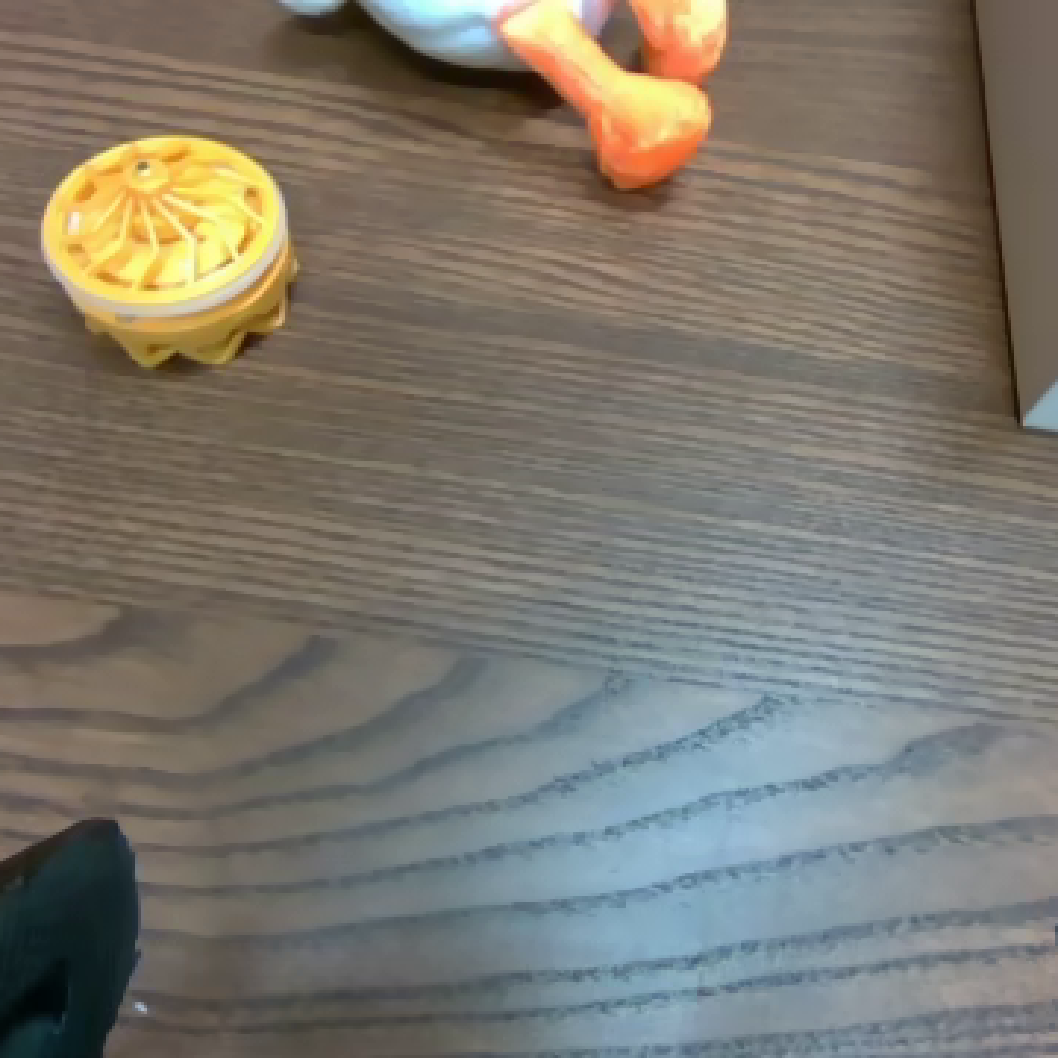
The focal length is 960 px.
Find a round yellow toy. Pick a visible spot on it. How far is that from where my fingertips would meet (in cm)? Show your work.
Where the fingertips would meet: pixel (597, 870), depth ≈ 9.5 cm
Round yellow toy: pixel (168, 251), depth ≈ 20.2 cm
Forward = object depth − fingertip depth = 20.2 − 9.5 = 10.7 cm
Right of the fingertips ≈ -9.2 cm
Down from the fingertips ≈ -9.3 cm
Distance = √(forward² + right² + down²) = √(10.7² + (-9.2)² + (-9.3)²) = 16.9 cm
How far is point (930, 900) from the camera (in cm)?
18.6
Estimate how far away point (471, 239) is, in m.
0.246
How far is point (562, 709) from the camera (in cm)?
19.4
